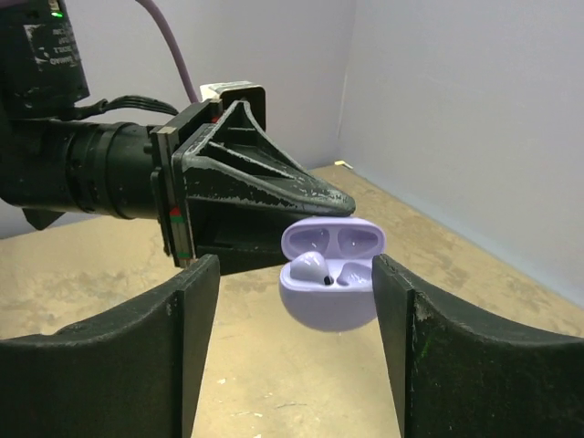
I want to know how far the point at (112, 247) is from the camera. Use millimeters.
565 mm
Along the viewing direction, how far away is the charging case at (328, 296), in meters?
0.152 m
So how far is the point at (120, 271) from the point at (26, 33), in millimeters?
406 mm
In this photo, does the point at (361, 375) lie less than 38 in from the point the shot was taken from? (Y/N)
Y
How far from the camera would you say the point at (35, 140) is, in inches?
7.7 in
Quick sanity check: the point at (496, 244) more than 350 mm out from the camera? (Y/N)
Y
